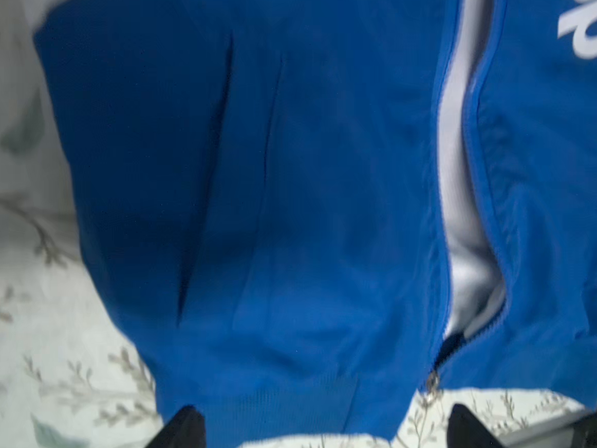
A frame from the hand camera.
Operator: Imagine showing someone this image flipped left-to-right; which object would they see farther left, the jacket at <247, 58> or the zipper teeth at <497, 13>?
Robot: the zipper teeth
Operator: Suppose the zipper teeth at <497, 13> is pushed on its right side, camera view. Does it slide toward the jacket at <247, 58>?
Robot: yes
